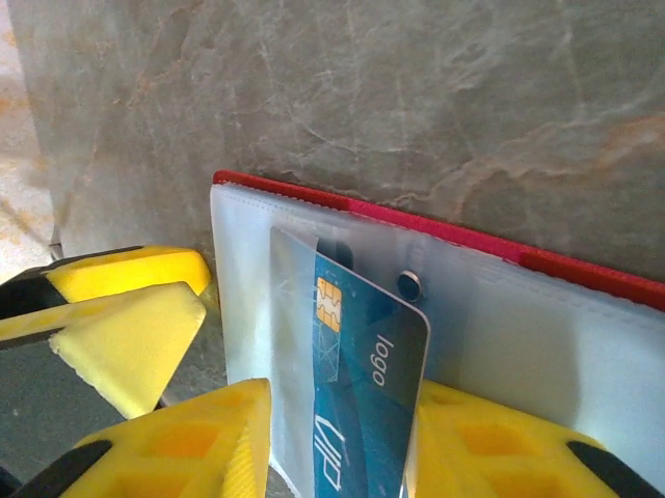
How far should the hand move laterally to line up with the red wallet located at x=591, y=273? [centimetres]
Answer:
Around 4.0 cm to the right.
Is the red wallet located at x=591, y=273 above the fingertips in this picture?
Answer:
Yes.
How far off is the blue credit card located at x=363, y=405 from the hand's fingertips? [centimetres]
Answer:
It measures 0.7 cm.
